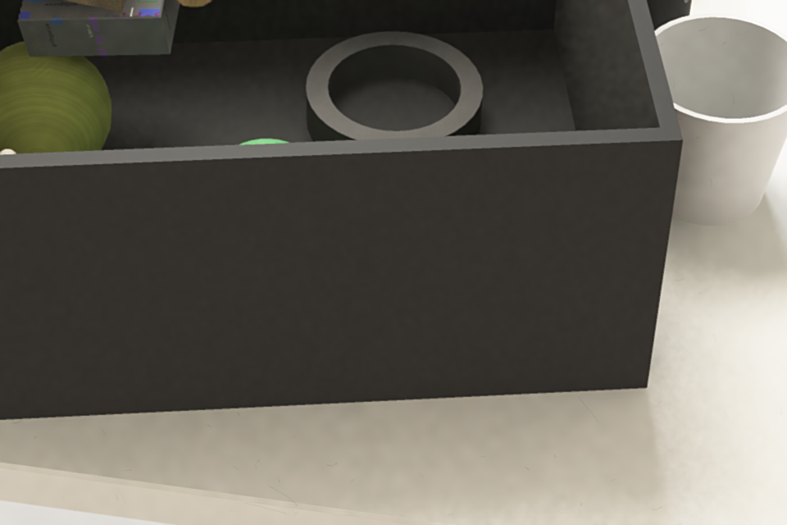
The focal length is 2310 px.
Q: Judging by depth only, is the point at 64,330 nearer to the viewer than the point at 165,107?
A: Yes
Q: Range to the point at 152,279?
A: The point at 152,279 has a depth from the camera of 1105 mm.
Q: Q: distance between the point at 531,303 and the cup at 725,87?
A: The estimated distance from the cup at 725,87 to the point at 531,303 is 229 mm.
